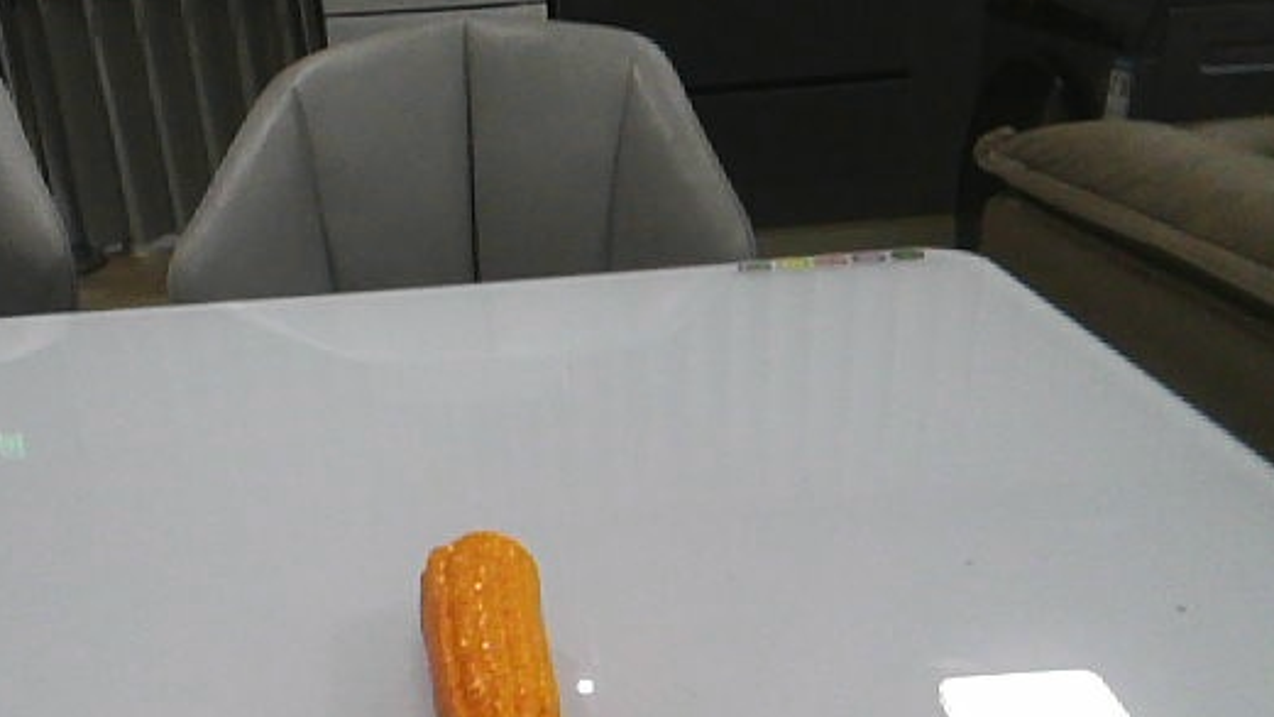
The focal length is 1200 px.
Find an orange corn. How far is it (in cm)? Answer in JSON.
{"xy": [485, 637], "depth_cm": 40.1}
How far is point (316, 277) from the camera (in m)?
1.03
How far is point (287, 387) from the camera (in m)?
0.74
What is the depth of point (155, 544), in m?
0.56
